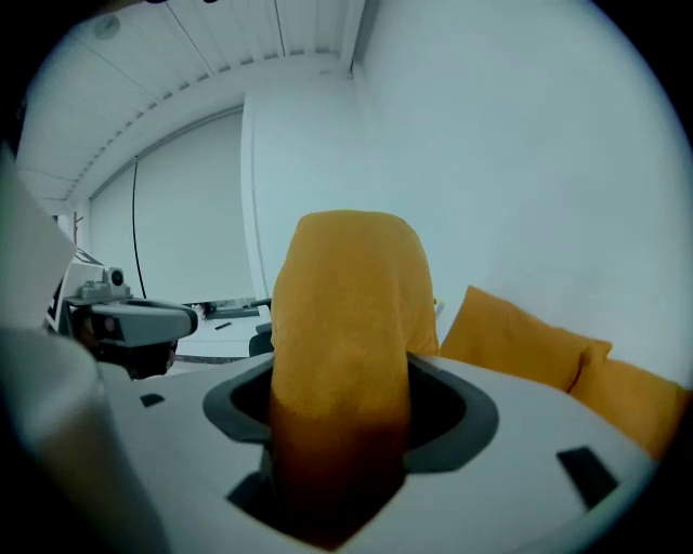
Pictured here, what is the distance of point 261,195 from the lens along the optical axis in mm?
1087

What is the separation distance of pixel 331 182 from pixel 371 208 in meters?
0.357

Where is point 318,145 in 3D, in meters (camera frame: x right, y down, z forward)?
(-0.200, -1.004, 1.051)

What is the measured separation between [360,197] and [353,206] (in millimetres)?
84

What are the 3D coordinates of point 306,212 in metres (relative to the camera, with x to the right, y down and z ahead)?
(-0.281, -0.471, 1.145)

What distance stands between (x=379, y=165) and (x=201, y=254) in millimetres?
1711

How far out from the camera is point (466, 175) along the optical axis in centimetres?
40.3

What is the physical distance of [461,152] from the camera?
38.7 cm

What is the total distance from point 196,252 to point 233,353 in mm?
1015

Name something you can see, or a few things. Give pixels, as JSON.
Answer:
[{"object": "orange pillow", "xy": [340, 325]}]

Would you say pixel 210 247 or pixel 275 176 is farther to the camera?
pixel 210 247

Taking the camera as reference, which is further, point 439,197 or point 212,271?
point 212,271

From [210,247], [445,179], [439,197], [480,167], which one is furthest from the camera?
[210,247]

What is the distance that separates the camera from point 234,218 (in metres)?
1.242

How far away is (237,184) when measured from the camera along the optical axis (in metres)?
1.189

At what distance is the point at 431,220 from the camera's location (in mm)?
629

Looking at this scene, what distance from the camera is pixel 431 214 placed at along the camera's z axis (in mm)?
622

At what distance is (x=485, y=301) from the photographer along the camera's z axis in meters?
0.352
